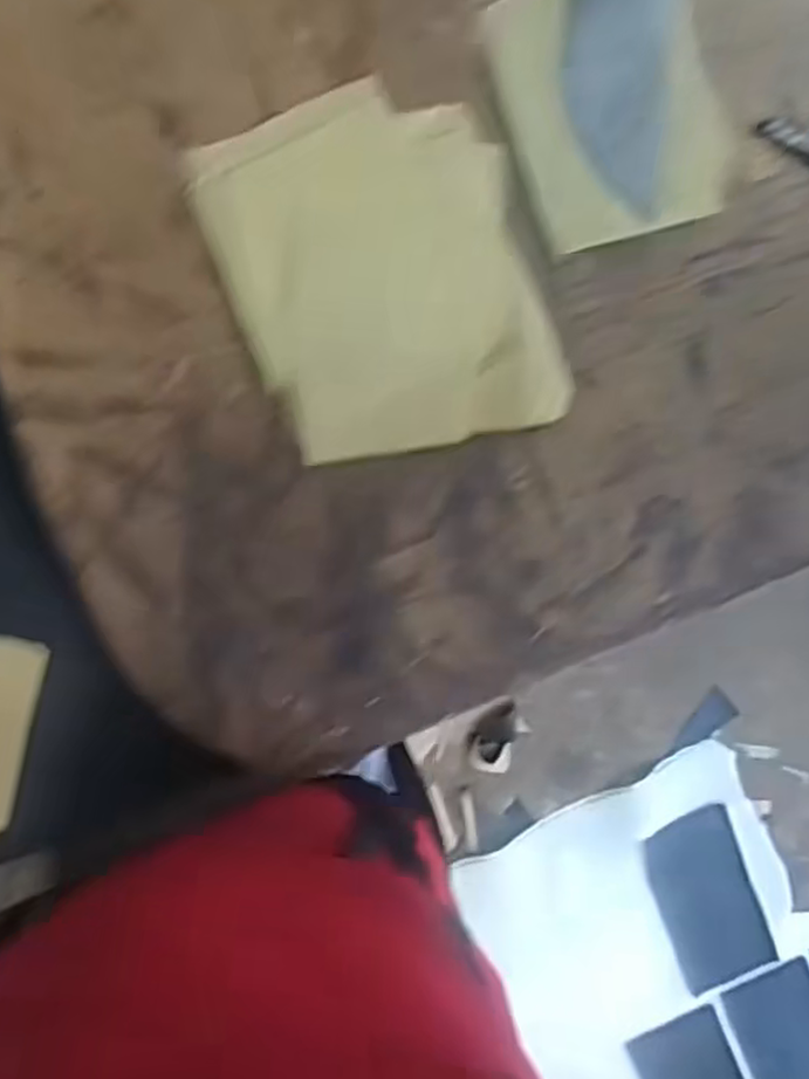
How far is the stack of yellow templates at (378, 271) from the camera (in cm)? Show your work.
Edge pixels: (324, 93), (443, 446)
Real size ≈ 22.8 cm
Apparent size = √((443 - 324)² + (446 - 93)²) = 373 px
Focal length ≈ 770 px
Depth = focal length · real size / apparent size = 770 · 22.8 / 373 = 47.1 cm
